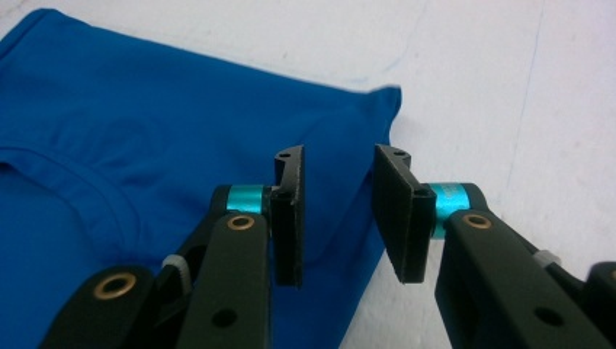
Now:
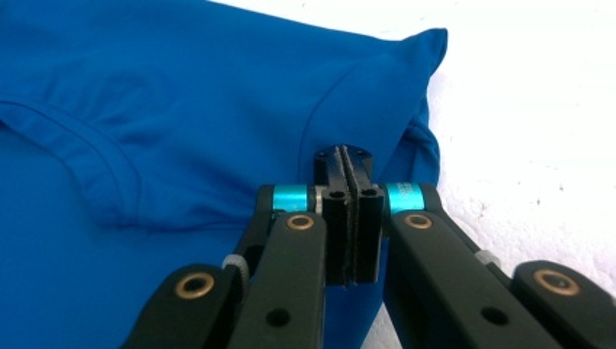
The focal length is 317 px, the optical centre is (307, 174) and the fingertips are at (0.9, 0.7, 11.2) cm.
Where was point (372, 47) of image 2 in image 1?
[341, 99]
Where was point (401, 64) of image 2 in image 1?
[363, 115]
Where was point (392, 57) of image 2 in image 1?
[357, 109]
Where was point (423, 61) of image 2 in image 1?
[381, 113]
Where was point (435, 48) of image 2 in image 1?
[390, 103]
